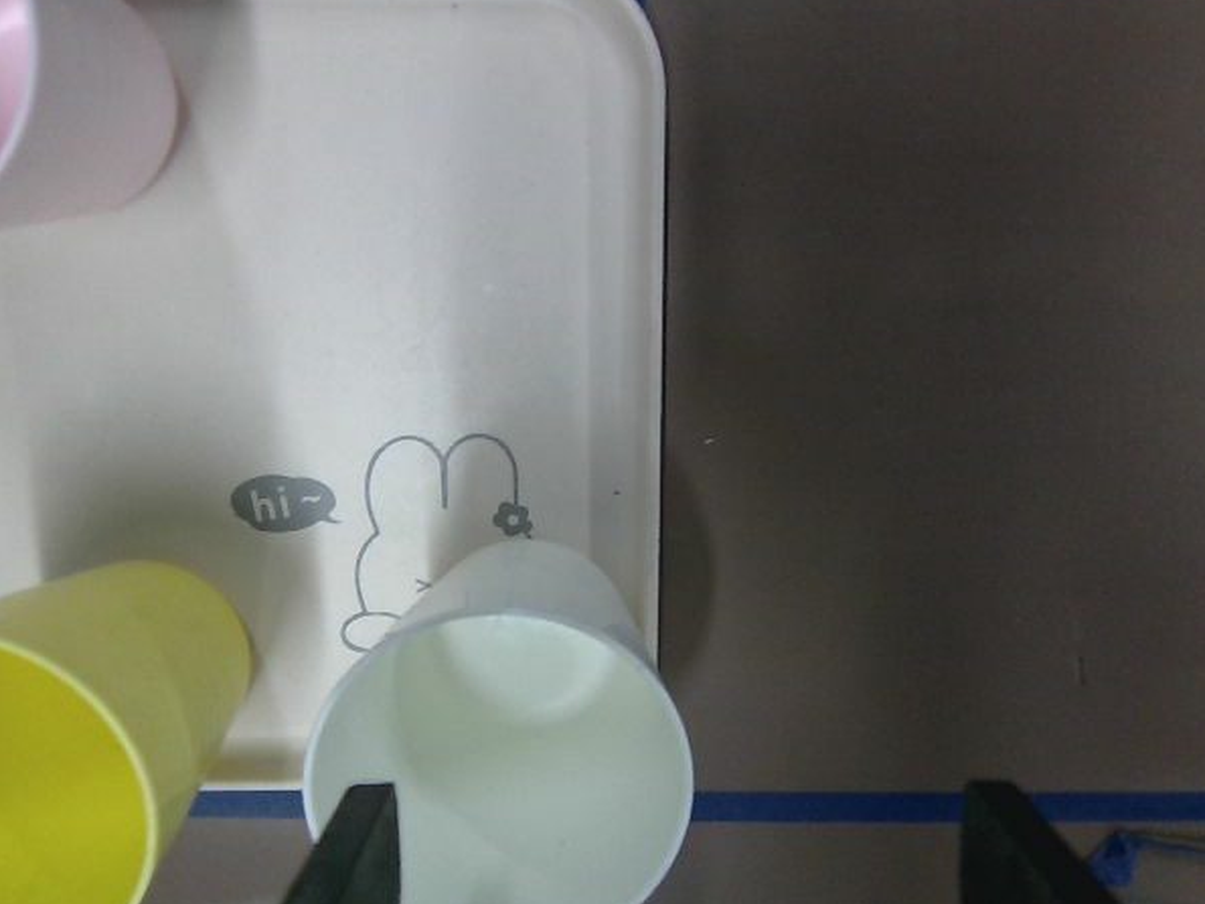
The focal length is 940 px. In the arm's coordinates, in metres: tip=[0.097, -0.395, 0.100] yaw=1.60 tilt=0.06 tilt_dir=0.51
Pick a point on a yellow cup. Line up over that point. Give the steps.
Yellow cup: at (75, 755)
Spot straight below the gripper: (676, 730)
Offset right in the picture ≈ -0.149 m
Offset up in the picture ≈ -0.025 m
Picture right, in the arm's axes = (cos(yaw), sin(yaw)) = (cos(1.60), sin(1.60)) = (-0.029, 1.000)
Picture up, in the arm's axes = (-sin(yaw), cos(yaw)) = (-1.000, -0.029)
Move = offset right × picture right + offset up × picture up = -0.149 × (-0.029, 1.000) + (-0.025) × (-1.000, -0.029) = (0.029, -0.148) m
Goal = tip + move = (0.097, -0.395) + (0.029, -0.148) = (0.126, -0.543) m
Length of the move = √(0.029² + (-0.148)²) = 0.151 m
Lined up already (within 0.02 m)? 0.151 ≥ 0.02, so no
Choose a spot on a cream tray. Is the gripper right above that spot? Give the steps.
Cream tray: at (553, 219)
Spot straight below the gripper: (676, 730)
Offset right in the picture ≈ -0.024 m
Offset up in the picture ≈ 0.108 m
Picture right, in the arm's axes = (cos(yaw), sin(yaw)) = (cos(1.60), sin(1.60)) = (-0.029, 1.000)
Picture up, in the arm's axes = (-sin(yaw), cos(yaw)) = (-1.000, -0.029)
Move = offset right × picture right + offset up × picture up = -0.024 × (-0.029, 1.000) + 0.108 × (-1.000, -0.029) = (-0.107, -0.027) m
Goal = tip + move = (0.097, -0.395) + (-0.107, -0.027) = (-0.010, -0.422) m
Length of the move = √((-0.107)² + (-0.027)²) = 0.110 m
Lined up (within 0.02 m)? 0.110 ≥ 0.02, so no
